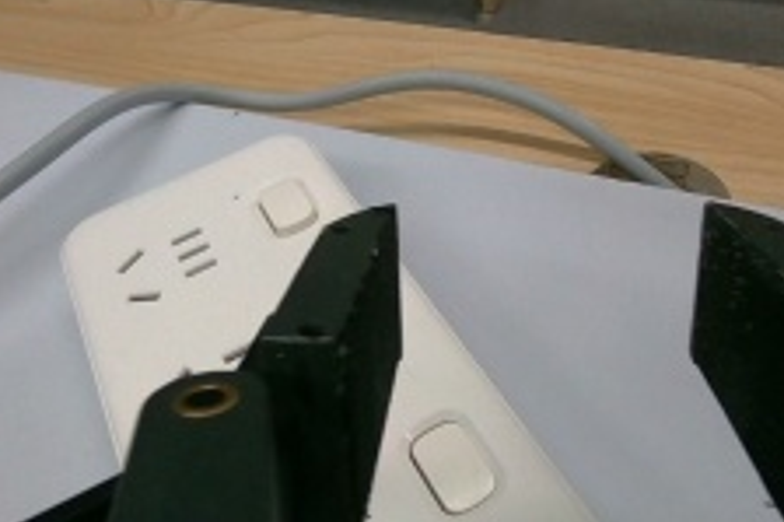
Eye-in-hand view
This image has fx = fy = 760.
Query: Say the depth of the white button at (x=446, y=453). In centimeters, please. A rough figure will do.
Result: About 14 cm.
